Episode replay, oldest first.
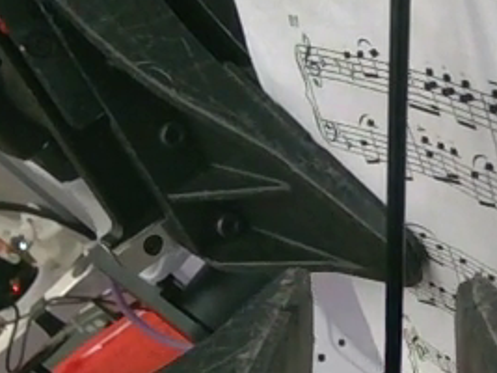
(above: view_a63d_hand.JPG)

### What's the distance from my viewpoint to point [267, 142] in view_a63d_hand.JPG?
approx. 18.5 centimetres

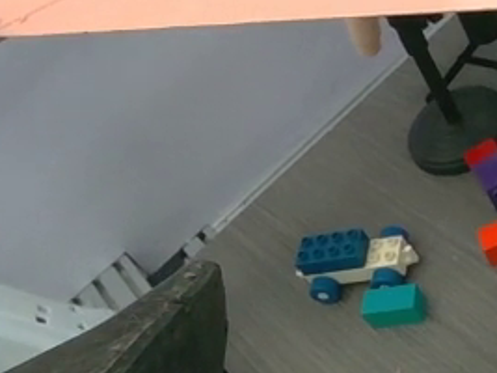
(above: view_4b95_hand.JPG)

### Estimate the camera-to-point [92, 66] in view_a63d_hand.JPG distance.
approx. 21.2 centimetres

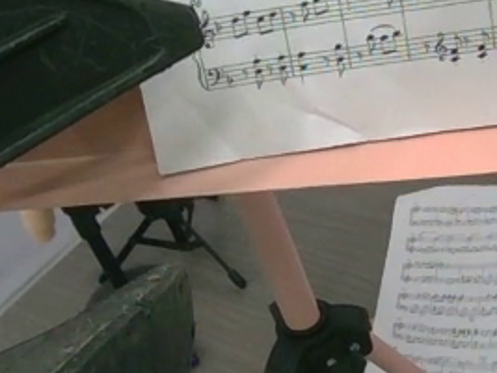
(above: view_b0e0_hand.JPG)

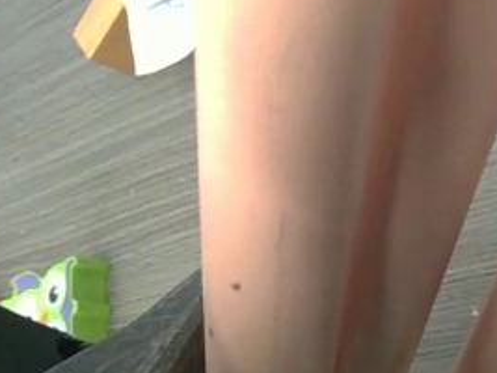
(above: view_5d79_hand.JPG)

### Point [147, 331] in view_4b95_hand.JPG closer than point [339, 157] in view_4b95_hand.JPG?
yes

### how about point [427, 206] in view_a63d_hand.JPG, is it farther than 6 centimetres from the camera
yes

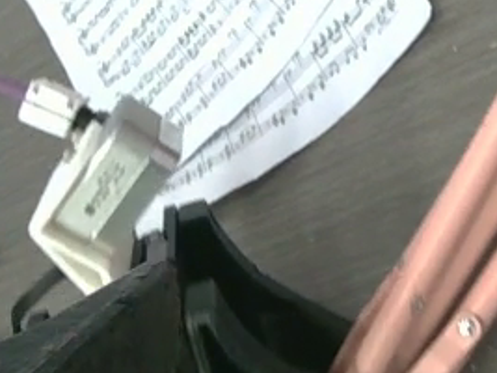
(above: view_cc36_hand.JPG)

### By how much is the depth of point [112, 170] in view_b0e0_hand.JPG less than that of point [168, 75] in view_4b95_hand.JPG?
62.4 centimetres

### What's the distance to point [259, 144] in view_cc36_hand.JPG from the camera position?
approx. 45.3 centimetres

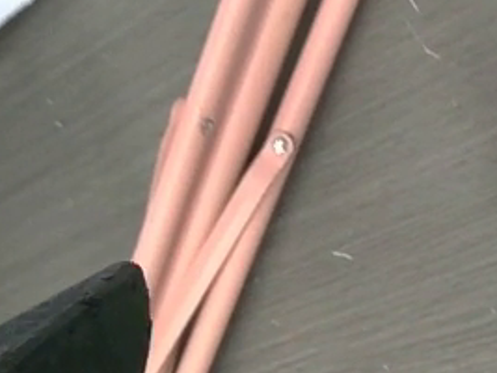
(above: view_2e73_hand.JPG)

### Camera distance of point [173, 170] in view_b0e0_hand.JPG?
approx. 27.7 centimetres

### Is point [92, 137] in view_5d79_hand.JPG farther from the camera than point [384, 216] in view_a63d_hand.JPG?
yes

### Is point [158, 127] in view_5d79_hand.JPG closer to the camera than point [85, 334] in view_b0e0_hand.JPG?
no

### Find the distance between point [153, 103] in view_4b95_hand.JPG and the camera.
approx. 91.1 centimetres

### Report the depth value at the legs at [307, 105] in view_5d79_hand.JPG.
approx. 6.7 centimetres

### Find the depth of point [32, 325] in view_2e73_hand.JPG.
approx. 11.8 centimetres

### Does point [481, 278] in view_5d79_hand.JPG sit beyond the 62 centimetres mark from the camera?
no

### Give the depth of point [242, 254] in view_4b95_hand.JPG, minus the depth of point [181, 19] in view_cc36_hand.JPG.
33.7 centimetres

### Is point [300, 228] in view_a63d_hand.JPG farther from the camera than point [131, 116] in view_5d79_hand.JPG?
no

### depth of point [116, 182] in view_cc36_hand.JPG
approx. 27.1 centimetres

